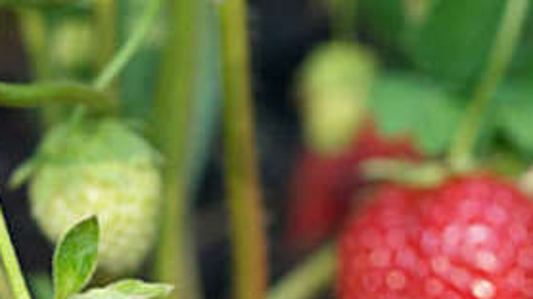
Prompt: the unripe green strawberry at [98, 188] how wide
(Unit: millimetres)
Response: 19mm

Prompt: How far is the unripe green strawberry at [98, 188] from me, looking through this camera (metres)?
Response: 0.253m

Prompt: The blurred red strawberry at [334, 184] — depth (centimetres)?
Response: 34.6cm

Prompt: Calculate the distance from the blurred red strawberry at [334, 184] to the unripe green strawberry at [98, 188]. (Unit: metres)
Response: 0.102m

